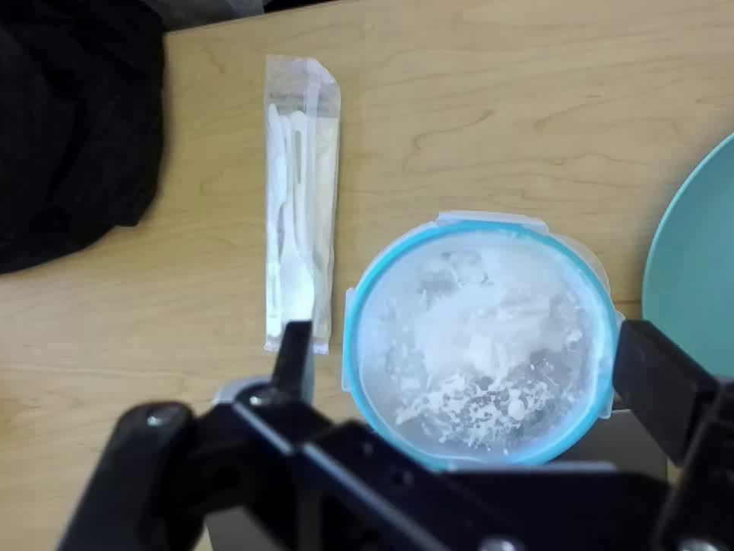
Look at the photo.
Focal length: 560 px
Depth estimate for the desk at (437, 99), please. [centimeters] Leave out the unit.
37.4
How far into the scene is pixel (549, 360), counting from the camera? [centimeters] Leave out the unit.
33.8
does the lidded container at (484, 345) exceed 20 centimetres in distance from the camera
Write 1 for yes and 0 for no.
1
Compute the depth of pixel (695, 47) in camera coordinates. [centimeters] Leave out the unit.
35.2
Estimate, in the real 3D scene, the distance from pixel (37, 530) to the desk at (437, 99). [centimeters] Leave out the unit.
50.0
